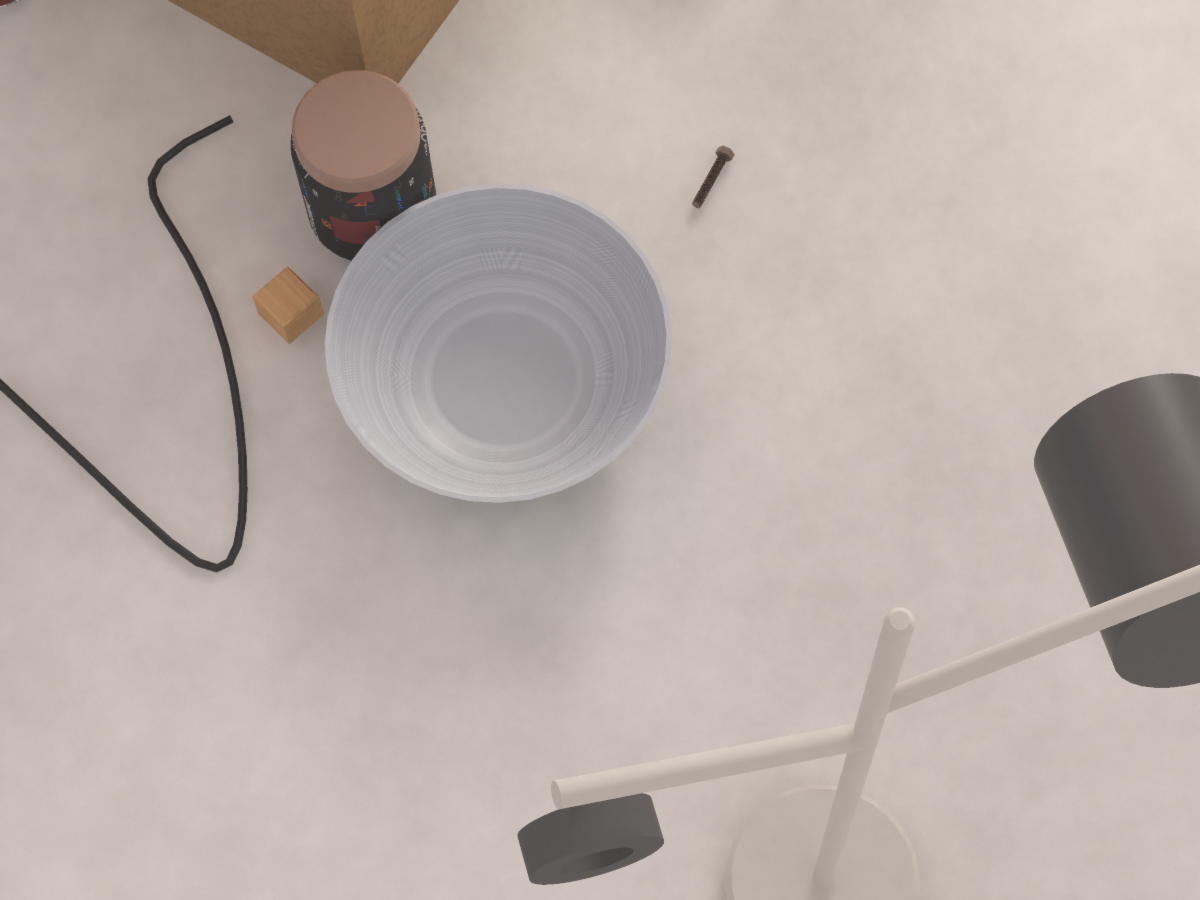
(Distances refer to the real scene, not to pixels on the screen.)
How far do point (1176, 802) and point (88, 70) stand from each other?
29.60 inches

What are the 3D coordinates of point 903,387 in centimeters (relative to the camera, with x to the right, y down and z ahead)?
(17.0, -3.5, 148.6)

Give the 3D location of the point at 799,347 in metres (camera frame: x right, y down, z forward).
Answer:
(0.113, -0.058, 1.496)

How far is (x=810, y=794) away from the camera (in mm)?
1390

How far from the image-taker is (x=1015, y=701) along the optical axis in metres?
1.420

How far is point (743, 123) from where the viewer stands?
1548 millimetres

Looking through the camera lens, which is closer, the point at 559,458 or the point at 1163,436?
the point at 1163,436

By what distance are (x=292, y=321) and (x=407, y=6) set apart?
0.634 feet

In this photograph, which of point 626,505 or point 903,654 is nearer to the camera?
point 903,654

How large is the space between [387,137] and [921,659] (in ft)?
1.323

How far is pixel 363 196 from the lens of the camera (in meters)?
1.440

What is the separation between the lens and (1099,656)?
1428mm

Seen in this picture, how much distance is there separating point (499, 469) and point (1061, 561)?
312 mm

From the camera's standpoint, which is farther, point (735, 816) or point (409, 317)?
point (409, 317)

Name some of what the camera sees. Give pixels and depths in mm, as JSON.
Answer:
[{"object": "jar", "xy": [358, 157], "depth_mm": 1429}, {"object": "block", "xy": [288, 305], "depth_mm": 1482}]

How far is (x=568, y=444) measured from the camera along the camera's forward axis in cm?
146.6

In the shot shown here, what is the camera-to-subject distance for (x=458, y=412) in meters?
1.481

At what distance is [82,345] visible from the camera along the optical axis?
1504 millimetres
